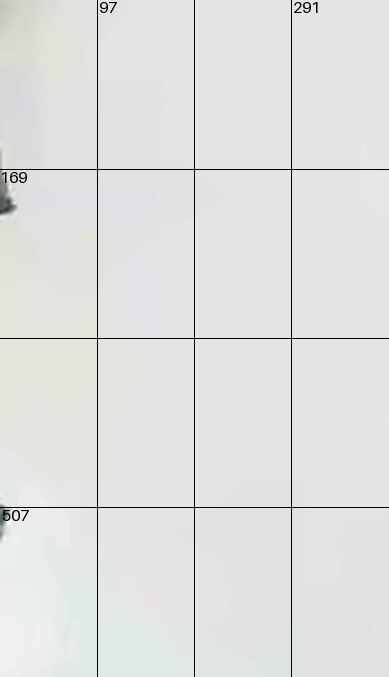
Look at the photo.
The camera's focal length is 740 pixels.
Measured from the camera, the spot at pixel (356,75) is 70.1cm away.
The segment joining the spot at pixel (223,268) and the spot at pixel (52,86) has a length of 24.9cm.
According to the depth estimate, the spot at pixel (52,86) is 72.2cm from the camera.
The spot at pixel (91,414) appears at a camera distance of 69.1cm.
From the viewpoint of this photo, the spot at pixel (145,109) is 71.4cm away.
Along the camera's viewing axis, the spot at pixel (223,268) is 69.4cm out.
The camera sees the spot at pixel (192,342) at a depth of 69.0cm.
